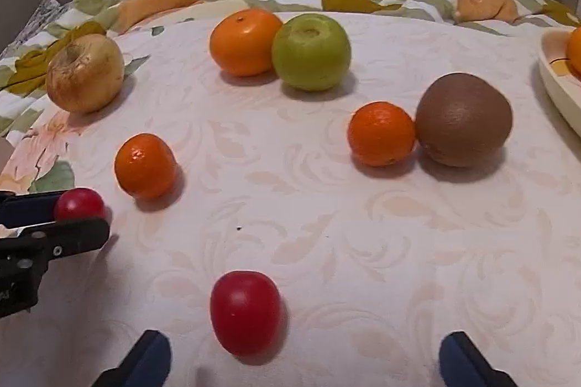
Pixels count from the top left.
Edge to edge, how wide is the red fruit at pixel column 245, row 299? (Unit: meters) 0.028 metres
Out of the green apple at pixel column 309, row 50 and the red fruit at pixel column 245, row 299, which one is the farther away? The green apple
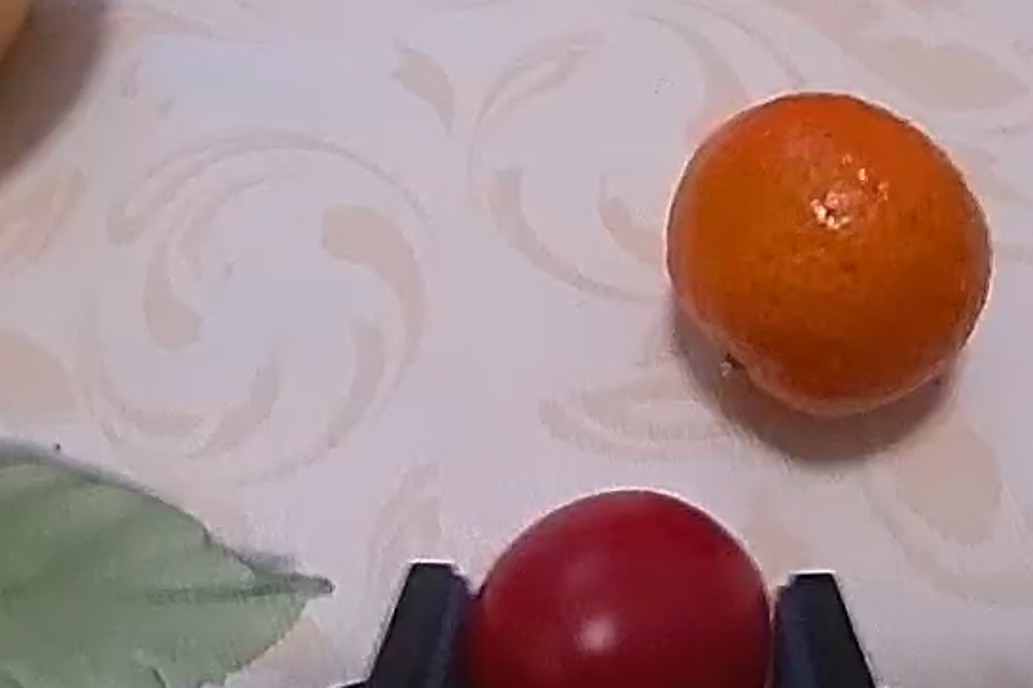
Edge to edge, how wide is the small orange fruit at pixel column 827, row 245? (Unit: meters) 0.036 metres
